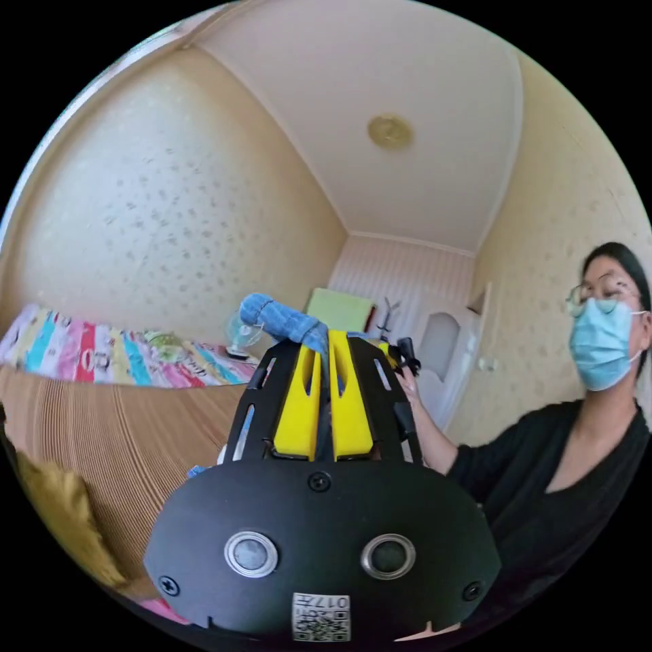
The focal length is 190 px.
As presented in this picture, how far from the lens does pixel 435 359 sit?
2.56 metres

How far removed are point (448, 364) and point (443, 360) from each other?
10.7 centimetres

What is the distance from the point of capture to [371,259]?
3.21 metres

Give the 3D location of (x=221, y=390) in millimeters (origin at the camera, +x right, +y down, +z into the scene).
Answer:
(-668, 356, 1030)

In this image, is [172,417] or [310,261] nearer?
[172,417]

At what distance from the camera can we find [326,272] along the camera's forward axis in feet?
10.94

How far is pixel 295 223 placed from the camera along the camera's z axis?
93.11 inches

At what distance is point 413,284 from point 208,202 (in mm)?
2941

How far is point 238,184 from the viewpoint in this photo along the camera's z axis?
4.832 feet

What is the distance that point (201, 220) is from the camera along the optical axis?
1325 mm

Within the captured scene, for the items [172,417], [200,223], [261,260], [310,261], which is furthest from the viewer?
[310,261]

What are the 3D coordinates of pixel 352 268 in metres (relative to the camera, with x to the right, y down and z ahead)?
(0.409, -1.167, 3.335)

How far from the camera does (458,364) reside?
2.44m

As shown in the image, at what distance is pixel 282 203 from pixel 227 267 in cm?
112.0

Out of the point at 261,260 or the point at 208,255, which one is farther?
the point at 261,260

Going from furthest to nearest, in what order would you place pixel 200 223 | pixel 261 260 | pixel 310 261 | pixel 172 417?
pixel 310 261 → pixel 261 260 → pixel 200 223 → pixel 172 417

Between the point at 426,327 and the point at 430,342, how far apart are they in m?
0.23

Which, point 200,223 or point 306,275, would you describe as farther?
point 306,275

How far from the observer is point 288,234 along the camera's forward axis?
2.35 metres

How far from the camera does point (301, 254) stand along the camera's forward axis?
2679mm

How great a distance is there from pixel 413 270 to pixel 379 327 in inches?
43.52

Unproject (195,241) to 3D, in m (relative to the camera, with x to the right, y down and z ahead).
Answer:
(-1.224, -0.831, 1.363)

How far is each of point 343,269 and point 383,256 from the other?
77.1cm
